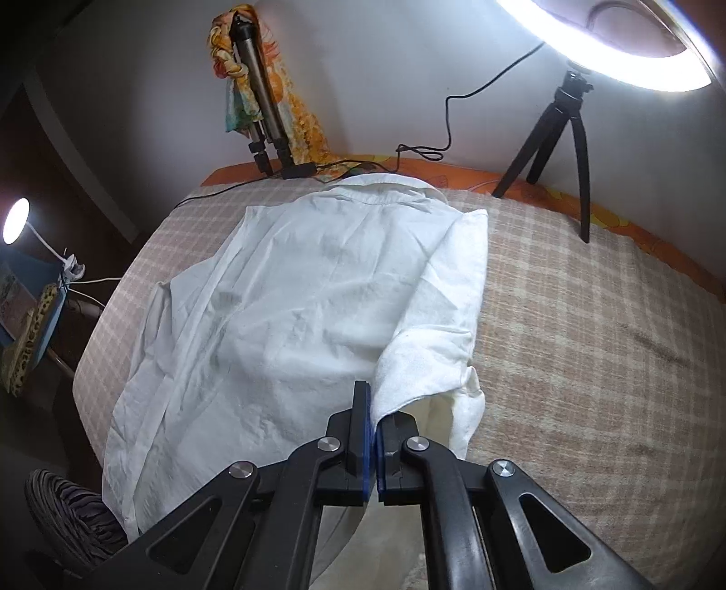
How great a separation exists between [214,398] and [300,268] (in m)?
0.17

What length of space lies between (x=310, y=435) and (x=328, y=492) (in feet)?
0.54

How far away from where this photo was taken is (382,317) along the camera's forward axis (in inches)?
9.78

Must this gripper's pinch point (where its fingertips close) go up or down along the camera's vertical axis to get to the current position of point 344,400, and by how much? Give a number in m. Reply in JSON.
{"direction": "down", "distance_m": 0.032}

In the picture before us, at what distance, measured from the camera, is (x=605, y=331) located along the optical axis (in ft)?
0.68

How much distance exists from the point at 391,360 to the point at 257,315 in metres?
0.20

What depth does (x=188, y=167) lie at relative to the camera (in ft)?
2.04

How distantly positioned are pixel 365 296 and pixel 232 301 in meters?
0.15

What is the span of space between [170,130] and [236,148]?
257 mm

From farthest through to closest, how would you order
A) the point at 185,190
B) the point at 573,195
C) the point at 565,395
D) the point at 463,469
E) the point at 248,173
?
the point at 185,190 > the point at 248,173 > the point at 573,195 > the point at 565,395 > the point at 463,469

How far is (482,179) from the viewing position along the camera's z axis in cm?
34.7

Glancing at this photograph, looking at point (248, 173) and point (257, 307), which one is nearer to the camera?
point (257, 307)

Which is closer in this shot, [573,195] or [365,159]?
[573,195]

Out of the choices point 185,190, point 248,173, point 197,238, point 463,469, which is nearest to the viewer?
point 463,469

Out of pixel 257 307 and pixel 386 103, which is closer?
pixel 257 307

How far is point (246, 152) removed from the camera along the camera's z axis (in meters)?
0.51

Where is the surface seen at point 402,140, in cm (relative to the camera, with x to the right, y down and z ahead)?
(5.8, -27.3, 37.6)

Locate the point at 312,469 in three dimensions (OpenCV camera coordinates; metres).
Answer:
(-0.014, 0.040, 0.064)

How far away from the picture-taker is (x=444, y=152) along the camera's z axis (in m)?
0.36

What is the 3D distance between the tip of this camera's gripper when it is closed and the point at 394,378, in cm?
2.3

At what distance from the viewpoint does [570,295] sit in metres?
0.23

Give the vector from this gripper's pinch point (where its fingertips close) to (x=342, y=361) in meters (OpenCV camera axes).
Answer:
(-0.020, 0.002, 0.105)

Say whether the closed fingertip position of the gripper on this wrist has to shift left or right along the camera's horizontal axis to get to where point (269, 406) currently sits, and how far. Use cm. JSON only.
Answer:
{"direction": "left", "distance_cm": 8.4}

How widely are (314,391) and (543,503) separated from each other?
199 mm

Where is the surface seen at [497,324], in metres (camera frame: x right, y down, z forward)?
(0.123, 0.008, 0.240)

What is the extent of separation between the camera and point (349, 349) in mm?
240

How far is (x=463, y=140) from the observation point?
13.08 inches
